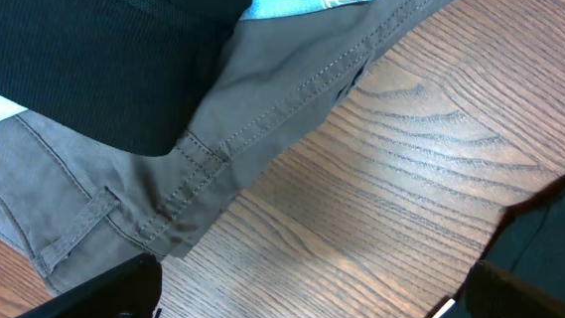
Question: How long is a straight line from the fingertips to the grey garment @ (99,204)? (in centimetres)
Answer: about 11.5 centimetres

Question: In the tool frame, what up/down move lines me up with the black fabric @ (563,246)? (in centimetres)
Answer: down: 7.3 centimetres

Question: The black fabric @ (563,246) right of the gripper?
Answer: yes

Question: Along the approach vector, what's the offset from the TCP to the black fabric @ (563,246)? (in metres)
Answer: about 0.094 metres

